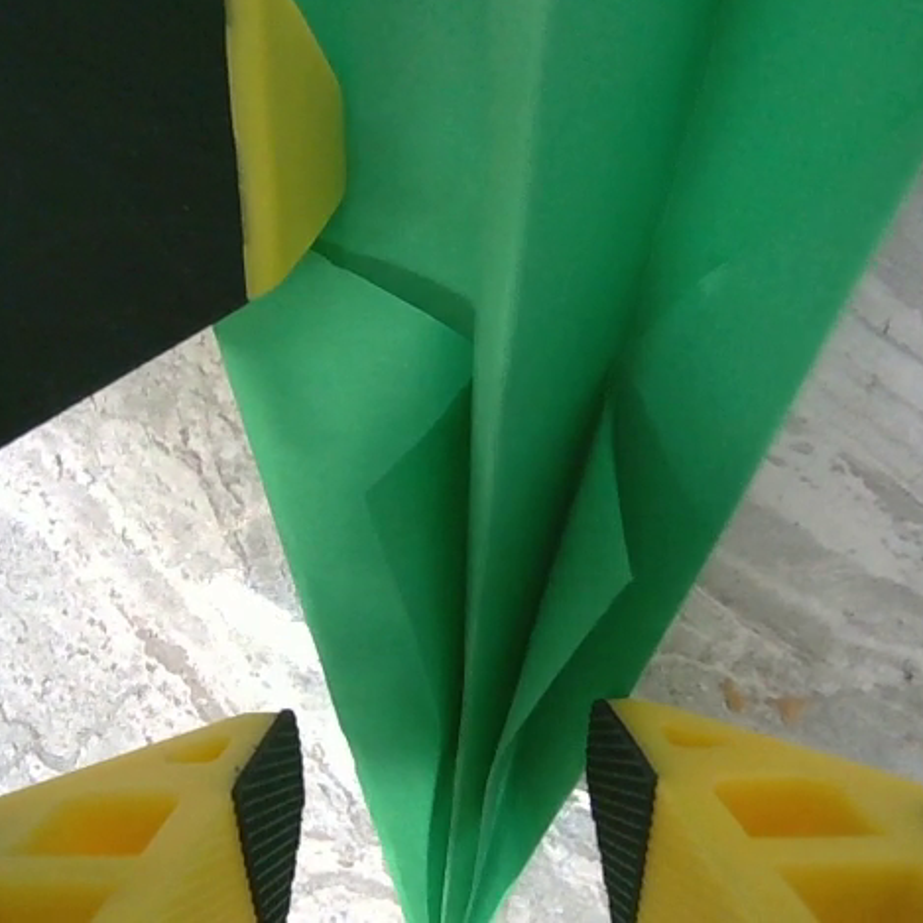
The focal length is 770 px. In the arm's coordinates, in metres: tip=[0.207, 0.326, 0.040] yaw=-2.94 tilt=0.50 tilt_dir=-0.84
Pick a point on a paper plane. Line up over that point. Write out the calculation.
Paper plane: at (532, 274)
Going straight down, the gripper lands at: (473, 699)
Gap right in the image ≈ 0.011 m
Gap up in the image ≈ 0.058 m
Image right, in the arm's axes = (cos(yaw), sin(yaw)) = (cos(-2.94), sin(-2.94)) = (-0.980, -0.200)
Image up, in the arm's axes = (-sin(yaw), cos(yaw)) = (0.200, -0.980)
Move = gap right · image right + gap up · image up = 0.011 · (-0.980, -0.200) + 0.058 · (0.200, -0.980) = (0.001, -0.059) m
New position = tip + move = (0.207, 0.326) + (0.001, -0.059) = (0.208, 0.267) m
Length of the move = √(0.001² + (-0.059)²) = 0.059 m
Already lined up (within 0.02 m)? 0.059 ≥ 0.02, so no
